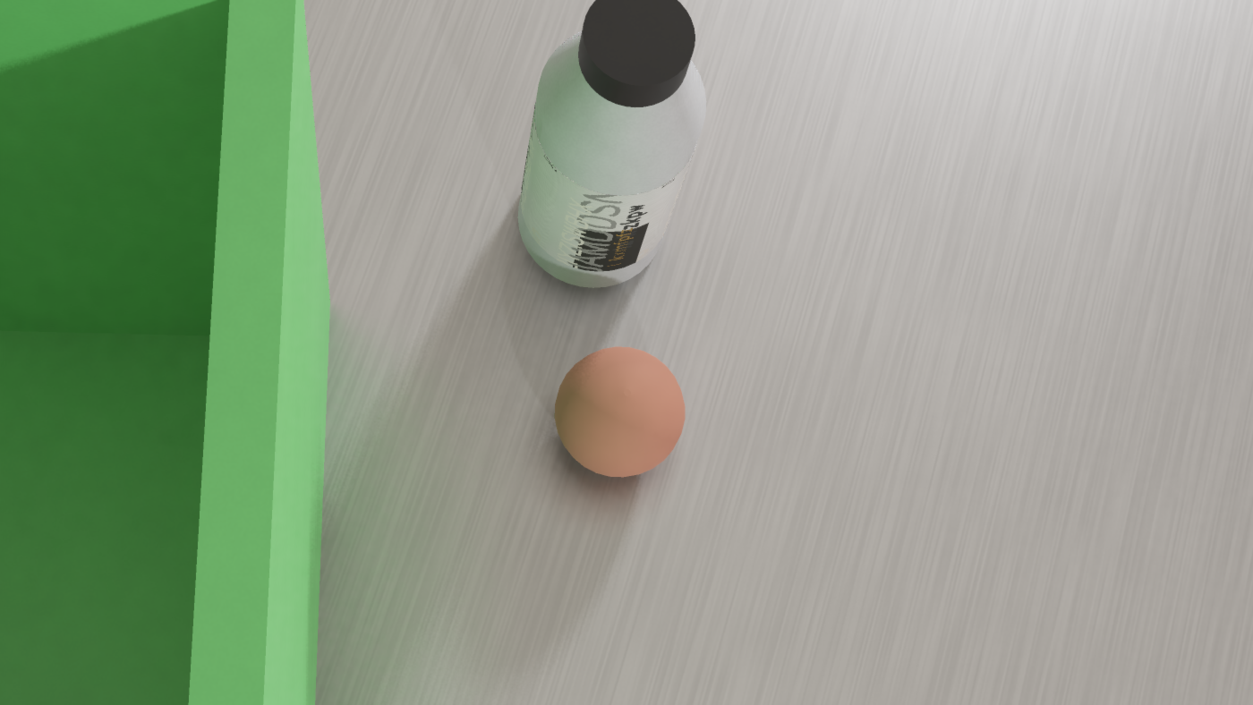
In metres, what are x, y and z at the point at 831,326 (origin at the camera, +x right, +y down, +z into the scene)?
(0.067, -0.009, 0.622)

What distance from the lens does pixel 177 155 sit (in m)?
0.47

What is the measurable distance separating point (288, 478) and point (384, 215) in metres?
0.22

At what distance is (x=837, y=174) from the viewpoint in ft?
2.10

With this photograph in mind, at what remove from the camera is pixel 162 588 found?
56.7cm

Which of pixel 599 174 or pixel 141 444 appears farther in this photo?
pixel 141 444

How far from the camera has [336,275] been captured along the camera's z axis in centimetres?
60.8

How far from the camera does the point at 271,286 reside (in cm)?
37.3

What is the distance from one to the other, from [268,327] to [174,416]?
0.23 meters

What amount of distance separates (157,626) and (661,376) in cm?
16.7

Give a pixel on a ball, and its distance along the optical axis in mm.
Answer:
(619, 411), 563 mm

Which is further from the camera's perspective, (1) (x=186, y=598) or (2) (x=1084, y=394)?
(2) (x=1084, y=394)

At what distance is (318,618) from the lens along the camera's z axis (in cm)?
57.2

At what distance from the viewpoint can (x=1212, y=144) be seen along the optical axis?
660 mm

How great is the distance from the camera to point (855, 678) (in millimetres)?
586

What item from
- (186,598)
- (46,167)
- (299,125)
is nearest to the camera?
(299,125)

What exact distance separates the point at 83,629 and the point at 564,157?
19.8 centimetres

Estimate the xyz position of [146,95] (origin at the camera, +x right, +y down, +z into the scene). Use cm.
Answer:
(-10.9, -5.9, 43.4)
